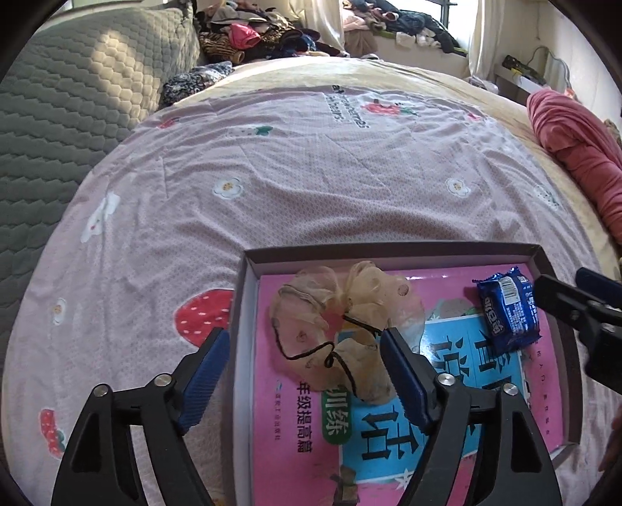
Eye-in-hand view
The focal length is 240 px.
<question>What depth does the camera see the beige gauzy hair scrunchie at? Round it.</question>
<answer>Looks like 13 cm.</answer>
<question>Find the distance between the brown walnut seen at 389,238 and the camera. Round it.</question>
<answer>This image doesn't seem to have a brown walnut in it.</answer>
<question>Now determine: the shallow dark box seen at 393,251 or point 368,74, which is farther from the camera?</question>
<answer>Point 368,74 is the more distant one.</answer>
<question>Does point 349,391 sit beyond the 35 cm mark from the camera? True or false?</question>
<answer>False</answer>
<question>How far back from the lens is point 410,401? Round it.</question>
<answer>7 cm.</answer>
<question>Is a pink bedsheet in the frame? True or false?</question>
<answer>True</answer>
